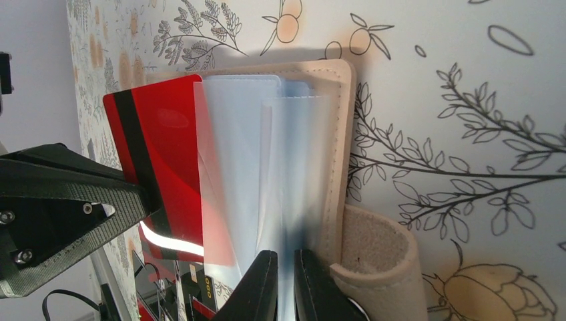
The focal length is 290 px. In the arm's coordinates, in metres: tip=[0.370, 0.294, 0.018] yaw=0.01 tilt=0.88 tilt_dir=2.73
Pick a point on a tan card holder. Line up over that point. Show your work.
Tan card holder: pixel (368, 252)
Where the gripper would land: (291, 264)
Offset right in the image: about 0.025 m
Offset up in the image: about 0.010 m
Image right, in the arm's axes = (cos(yaw), sin(yaw)) = (cos(0.01), sin(0.01)) = (1.000, 0.010)
Image up, in the arm's axes = (-sin(yaw), cos(yaw)) = (-0.010, 1.000)
Move = offset right * image right + offset up * image up = 0.025 * (1.000, 0.010) + 0.010 * (-0.010, 1.000) = (0.025, 0.010) m
Goal = tip + move = (0.370, 0.294) + (0.025, 0.010) = (0.395, 0.304) m
Distance to move = sqrt(0.025^2 + 0.010^2) = 0.027 m
Lined up before moving (within 0.02 m)? 0.027 >= 0.02, so no
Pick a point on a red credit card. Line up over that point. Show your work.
Red credit card: pixel (150, 110)
Where the gripper would land: (291, 264)
Offset right in the image: about -0.066 m
Offset up in the image: about 0.054 m
Image right, in the arm's axes = (cos(yaw), sin(yaw)) = (cos(0.01), sin(0.01)) = (1.000, 0.010)
Image up, in the arm's axes = (-sin(yaw), cos(yaw)) = (-0.010, 1.000)
Move = offset right * image right + offset up * image up = -0.066 * (1.000, 0.010) + 0.054 * (-0.010, 1.000) = (-0.067, 0.053) m
Goal = tip + move = (0.370, 0.294) + (-0.067, 0.053) = (0.303, 0.347) m
Distance to move = sqrt((-0.067)^2 + 0.053^2) = 0.085 m
Lined up before moving (within 0.02 m)? 0.085 >= 0.02, so no
